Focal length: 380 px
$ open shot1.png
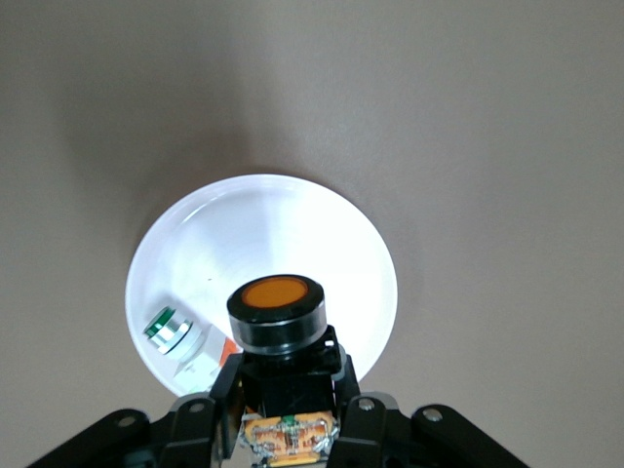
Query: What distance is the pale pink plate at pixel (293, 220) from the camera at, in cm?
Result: 25.9 cm
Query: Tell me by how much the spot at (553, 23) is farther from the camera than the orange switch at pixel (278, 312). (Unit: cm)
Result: 11.3 cm
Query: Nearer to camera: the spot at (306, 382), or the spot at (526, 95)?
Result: the spot at (306, 382)
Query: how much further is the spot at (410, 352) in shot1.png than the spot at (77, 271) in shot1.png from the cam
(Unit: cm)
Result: 5.0 cm
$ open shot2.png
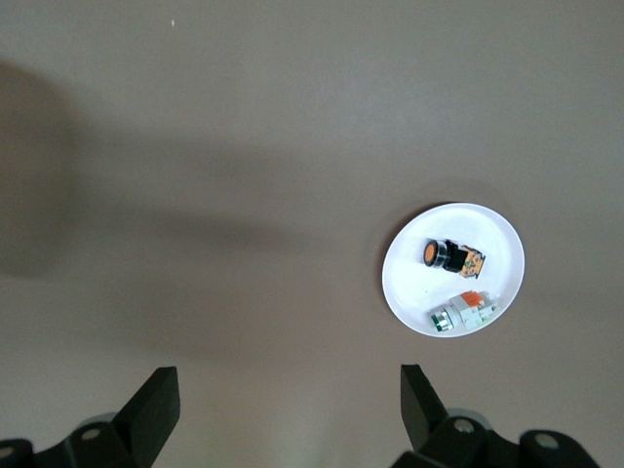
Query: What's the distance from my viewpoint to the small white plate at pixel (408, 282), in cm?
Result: 50.2 cm
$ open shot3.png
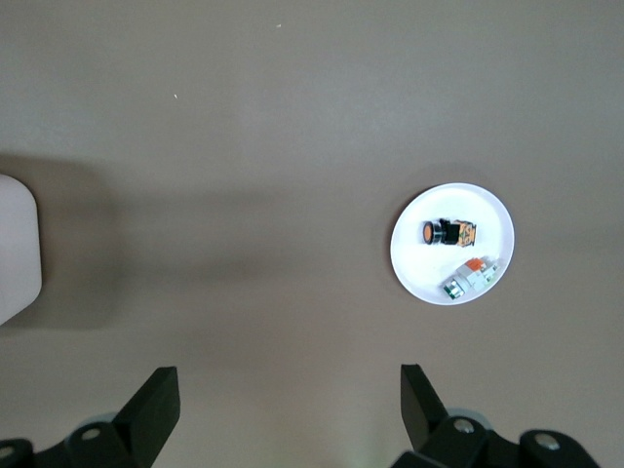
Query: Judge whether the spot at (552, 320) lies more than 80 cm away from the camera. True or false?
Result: false
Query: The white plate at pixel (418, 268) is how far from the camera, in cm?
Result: 57.5 cm
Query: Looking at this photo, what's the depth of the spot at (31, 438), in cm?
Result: 61.5 cm
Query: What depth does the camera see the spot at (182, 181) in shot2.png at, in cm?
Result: 46.0 cm
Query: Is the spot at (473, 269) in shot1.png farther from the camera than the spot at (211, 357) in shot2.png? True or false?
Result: false
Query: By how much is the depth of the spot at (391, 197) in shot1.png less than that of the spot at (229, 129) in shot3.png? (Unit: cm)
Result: 25.5 cm
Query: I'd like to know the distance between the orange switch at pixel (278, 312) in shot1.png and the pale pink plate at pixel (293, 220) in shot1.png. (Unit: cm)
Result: 13.2 cm
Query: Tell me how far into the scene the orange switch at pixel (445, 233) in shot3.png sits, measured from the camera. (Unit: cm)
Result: 53.6 cm
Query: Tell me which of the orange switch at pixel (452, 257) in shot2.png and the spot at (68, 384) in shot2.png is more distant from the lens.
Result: the spot at (68, 384) in shot2.png
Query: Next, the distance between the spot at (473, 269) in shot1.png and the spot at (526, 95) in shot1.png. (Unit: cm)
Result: 12.9 cm
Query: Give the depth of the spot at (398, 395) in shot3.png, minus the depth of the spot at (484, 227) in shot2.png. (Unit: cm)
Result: 14.6 cm
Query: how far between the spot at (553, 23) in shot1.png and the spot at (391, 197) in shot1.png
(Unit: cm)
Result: 15.4 cm
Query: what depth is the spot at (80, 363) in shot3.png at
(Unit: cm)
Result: 59.0 cm
